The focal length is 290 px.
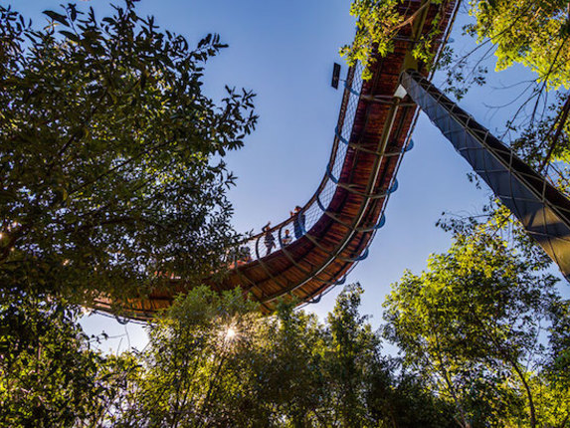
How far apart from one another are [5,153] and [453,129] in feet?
24.8

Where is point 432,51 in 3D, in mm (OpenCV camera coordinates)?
(4053, -4468, 7845)

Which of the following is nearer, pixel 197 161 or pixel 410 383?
pixel 197 161

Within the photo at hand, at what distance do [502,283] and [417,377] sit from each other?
4016 millimetres

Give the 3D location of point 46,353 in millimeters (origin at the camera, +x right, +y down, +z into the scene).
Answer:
(-3635, 2132, 4508)

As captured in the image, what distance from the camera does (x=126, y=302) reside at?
4.74 m

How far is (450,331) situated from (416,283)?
7.56 ft

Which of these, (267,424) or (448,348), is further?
(448,348)

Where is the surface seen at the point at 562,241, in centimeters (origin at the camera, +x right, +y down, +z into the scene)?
(355, 35, 360)

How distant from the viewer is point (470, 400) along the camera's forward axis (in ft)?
25.0

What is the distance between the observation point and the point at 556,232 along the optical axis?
3.71 meters

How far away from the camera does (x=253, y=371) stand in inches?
279

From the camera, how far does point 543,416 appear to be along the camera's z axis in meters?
13.3

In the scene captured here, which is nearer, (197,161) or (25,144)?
(25,144)

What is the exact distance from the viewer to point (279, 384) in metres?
6.91

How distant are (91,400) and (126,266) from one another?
200cm

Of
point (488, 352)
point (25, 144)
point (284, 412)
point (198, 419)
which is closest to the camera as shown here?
point (25, 144)

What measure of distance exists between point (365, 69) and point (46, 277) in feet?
25.9

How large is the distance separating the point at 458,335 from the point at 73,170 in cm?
1064

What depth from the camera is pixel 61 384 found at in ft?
15.7

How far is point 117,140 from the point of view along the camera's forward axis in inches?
169

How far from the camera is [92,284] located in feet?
14.6

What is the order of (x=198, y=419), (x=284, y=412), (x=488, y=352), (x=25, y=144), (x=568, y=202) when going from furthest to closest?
(x=488, y=352) > (x=284, y=412) > (x=198, y=419) > (x=568, y=202) > (x=25, y=144)
